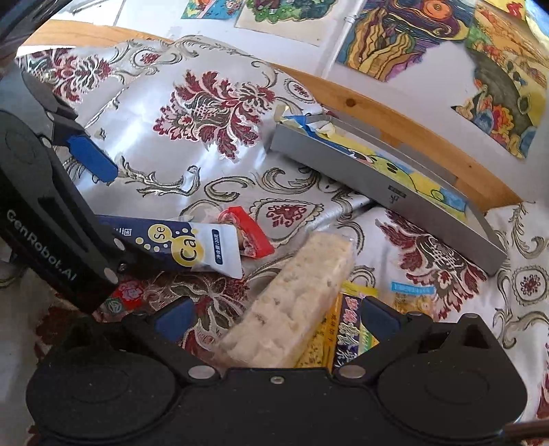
[request] As seen in the photo, which lies farther from the camera: point (252, 334) or the yellow candy bar @ (346, 329)?
[reply] The yellow candy bar @ (346, 329).
[request] What's the camera depth reading for point (233, 186)? Roughly is fine.
[reply] 28 centimetres.
[request] closer to camera: point (221, 178) or point (206, 48)?
[reply] Point (221, 178).
[request] Which of point (368, 95) and point (97, 115) is at the greater distance from the camera?
[reply] Point (368, 95).
[request] Point (262, 117): less than 70 centimetres from camera? Write 1 for yes and 0 for no.
[reply] 1
